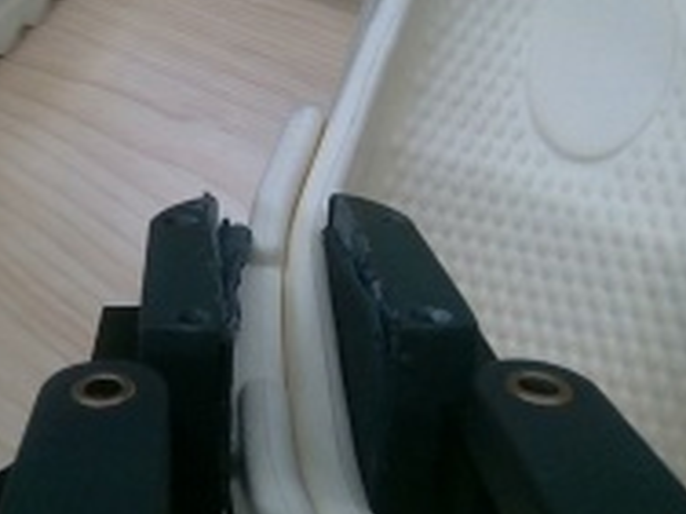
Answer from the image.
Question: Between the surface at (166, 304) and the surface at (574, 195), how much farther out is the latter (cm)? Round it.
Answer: 10cm

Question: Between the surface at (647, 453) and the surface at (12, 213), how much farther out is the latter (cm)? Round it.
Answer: 18cm

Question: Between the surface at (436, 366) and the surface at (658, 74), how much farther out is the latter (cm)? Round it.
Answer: 10cm

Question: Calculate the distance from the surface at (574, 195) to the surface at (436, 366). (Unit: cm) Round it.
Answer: 11cm

